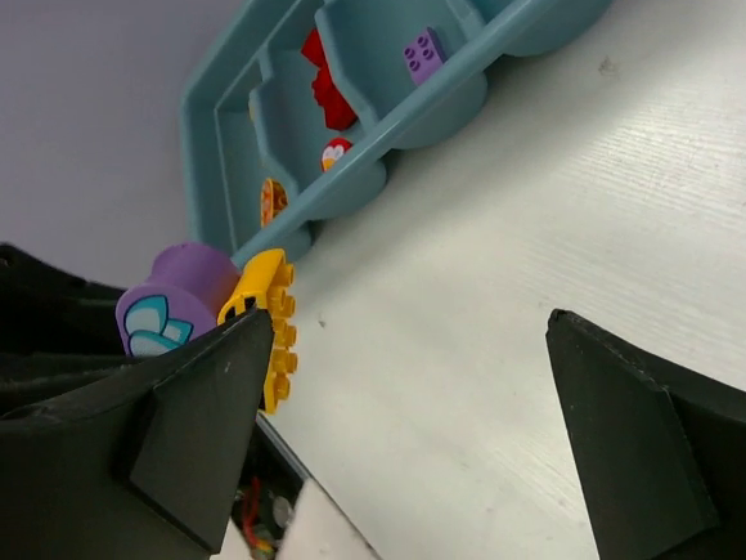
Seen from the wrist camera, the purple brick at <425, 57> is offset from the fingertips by 13 mm to the right.
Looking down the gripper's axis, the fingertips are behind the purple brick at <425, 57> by 339 mm.
